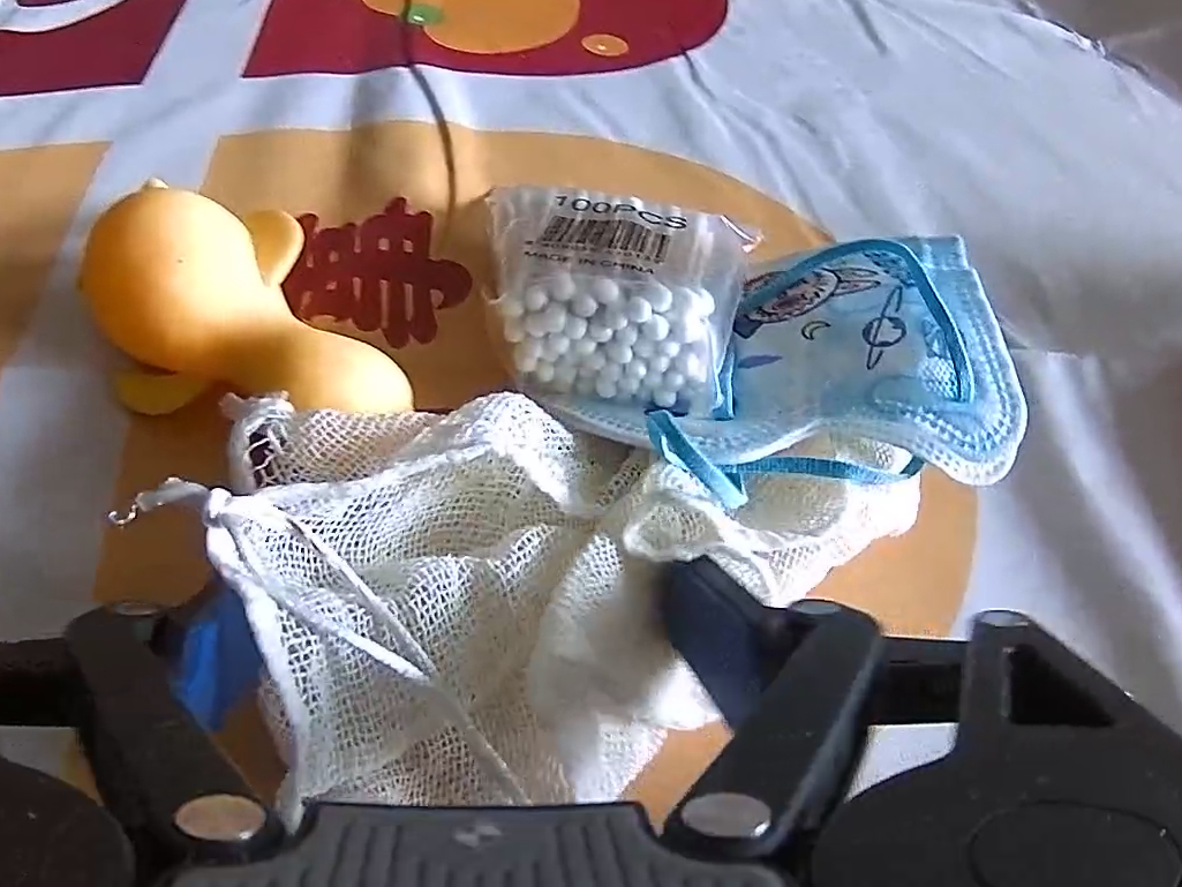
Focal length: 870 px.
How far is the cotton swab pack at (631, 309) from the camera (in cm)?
18.5
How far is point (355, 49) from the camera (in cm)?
32.2
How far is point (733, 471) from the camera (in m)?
0.150
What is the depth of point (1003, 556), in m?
0.174
